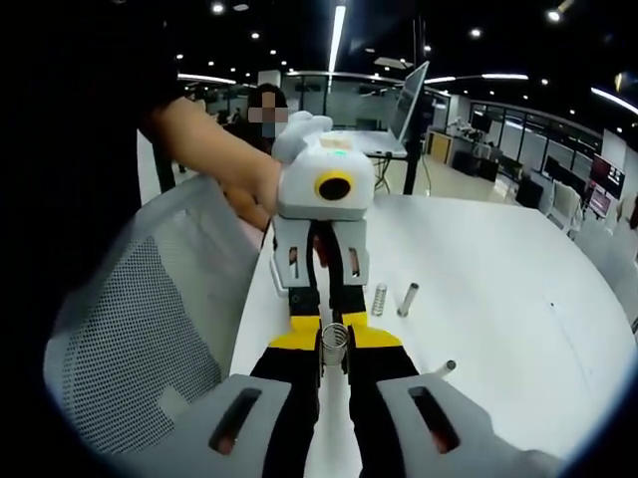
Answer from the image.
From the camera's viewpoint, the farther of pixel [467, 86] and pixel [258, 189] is pixel [467, 86].
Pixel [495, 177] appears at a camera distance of 372.9 cm.
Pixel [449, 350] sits 21.2 cm from the camera.
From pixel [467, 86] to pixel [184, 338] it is 683.0 cm.
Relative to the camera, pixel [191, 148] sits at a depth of 22.0 cm.
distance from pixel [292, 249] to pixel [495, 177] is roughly 561.1 cm
